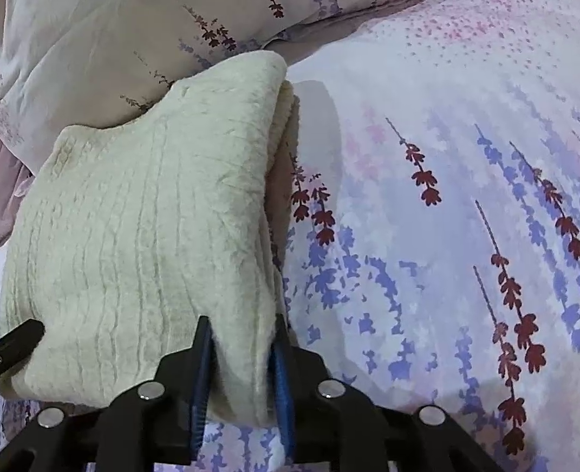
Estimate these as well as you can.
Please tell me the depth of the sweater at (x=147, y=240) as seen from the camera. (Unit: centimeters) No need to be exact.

Around 14cm.

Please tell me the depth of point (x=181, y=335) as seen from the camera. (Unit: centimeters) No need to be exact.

Around 12cm.

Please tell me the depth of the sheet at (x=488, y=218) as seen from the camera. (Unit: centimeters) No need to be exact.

Around 12cm.

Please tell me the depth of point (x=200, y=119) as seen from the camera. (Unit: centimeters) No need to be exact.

Around 17cm.

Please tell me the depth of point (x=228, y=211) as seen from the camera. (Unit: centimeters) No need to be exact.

Around 13cm.

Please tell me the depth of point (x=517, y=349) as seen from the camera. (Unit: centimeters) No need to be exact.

Around 9cm.

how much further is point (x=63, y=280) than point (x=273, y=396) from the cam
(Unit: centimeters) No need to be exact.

My estimate is 5cm.

